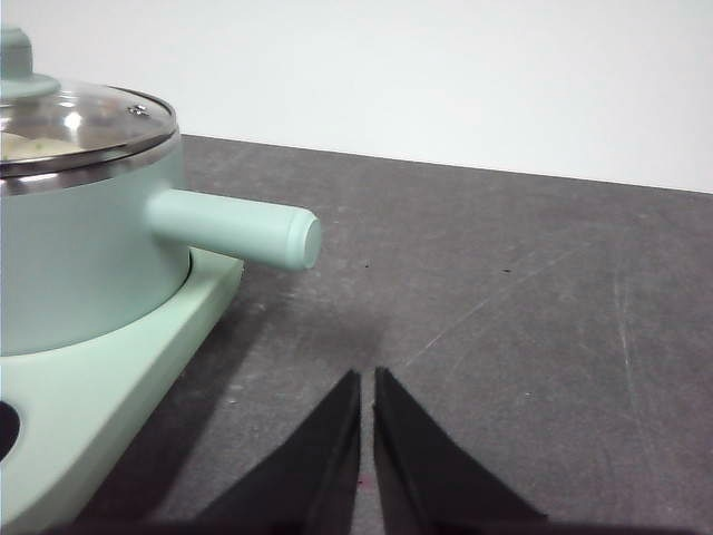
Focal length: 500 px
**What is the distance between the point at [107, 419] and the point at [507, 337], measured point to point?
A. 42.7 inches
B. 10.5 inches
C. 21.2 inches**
B

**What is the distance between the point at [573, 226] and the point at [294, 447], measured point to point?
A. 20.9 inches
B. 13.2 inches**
A

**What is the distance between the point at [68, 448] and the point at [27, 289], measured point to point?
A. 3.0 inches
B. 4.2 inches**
A

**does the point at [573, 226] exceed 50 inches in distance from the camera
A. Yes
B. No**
B

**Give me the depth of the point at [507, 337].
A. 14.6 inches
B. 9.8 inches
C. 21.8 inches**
A

